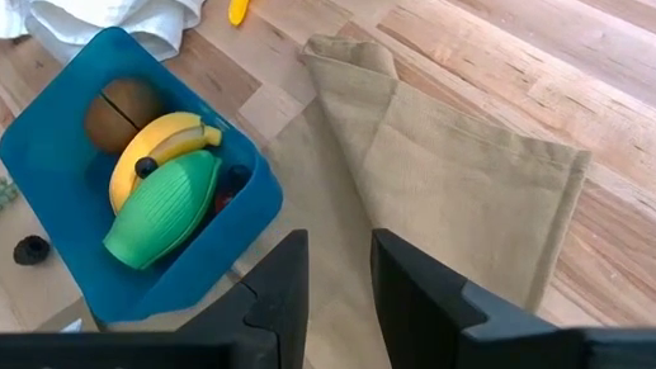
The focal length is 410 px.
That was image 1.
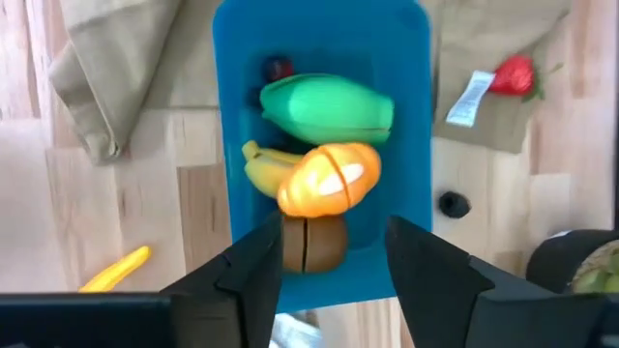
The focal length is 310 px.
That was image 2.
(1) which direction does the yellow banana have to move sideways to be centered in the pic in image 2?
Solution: right
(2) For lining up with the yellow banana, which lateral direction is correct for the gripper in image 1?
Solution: left
